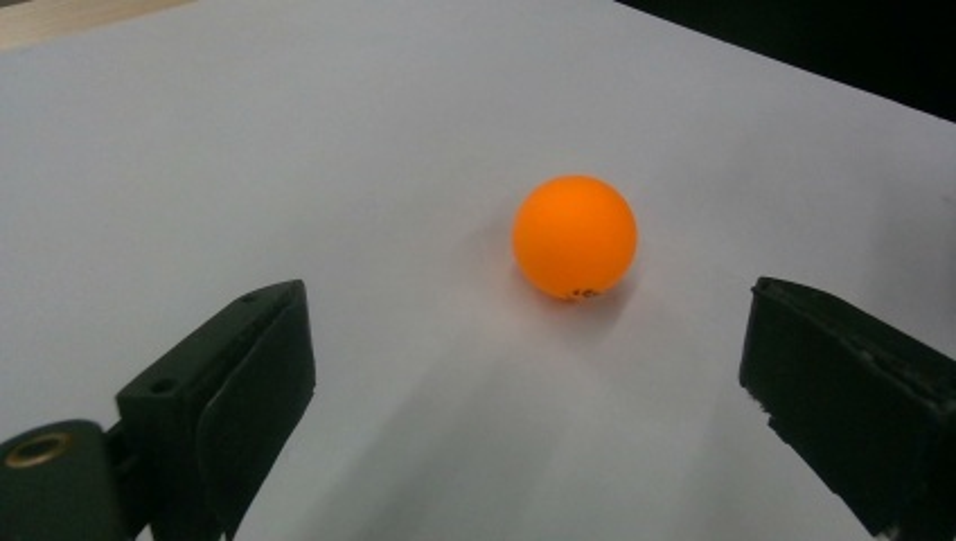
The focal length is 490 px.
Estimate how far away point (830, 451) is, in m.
0.07
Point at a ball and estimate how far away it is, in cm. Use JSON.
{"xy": [576, 237], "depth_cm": 14.2}
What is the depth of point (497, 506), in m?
0.12
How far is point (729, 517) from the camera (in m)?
0.13
